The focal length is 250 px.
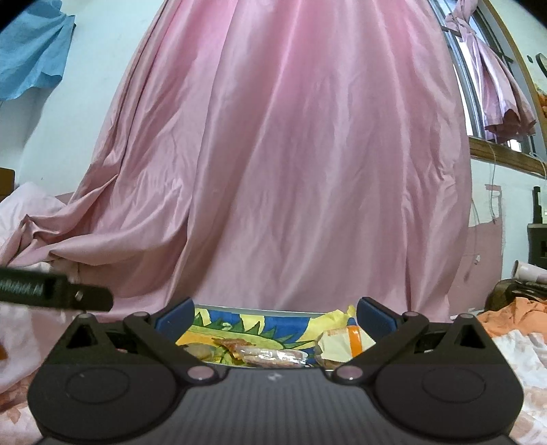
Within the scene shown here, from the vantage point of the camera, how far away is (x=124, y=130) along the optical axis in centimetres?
49.8

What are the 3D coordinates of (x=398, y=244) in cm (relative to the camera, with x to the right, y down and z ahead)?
(33.4, 1.7, 63.2)

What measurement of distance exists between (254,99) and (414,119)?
0.461 m

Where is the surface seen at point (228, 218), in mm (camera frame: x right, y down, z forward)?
(-116, -48, 622)

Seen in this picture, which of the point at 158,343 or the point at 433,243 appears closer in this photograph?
the point at 158,343

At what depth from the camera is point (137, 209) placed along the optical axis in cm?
52.1

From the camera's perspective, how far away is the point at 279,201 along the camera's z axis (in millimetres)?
597

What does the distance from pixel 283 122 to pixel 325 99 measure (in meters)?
0.130

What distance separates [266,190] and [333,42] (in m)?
0.460

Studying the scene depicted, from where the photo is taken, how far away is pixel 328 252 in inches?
22.08

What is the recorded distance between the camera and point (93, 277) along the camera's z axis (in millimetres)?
419

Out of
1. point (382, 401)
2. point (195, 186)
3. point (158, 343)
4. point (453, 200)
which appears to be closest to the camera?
point (382, 401)

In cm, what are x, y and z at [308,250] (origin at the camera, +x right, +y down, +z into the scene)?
(7.3, 2.6, 55.4)

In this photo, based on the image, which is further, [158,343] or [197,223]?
[197,223]

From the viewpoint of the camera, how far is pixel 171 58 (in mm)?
525

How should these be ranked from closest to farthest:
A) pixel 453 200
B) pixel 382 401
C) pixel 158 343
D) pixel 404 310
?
pixel 382 401 < pixel 158 343 < pixel 453 200 < pixel 404 310

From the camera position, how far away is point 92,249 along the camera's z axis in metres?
0.370

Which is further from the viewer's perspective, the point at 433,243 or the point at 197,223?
the point at 433,243

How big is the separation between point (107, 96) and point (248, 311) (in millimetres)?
941

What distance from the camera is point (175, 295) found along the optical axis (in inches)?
20.40

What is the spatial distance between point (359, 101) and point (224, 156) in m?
0.348

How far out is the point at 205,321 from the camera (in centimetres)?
51.1

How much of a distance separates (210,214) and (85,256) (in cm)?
27.5
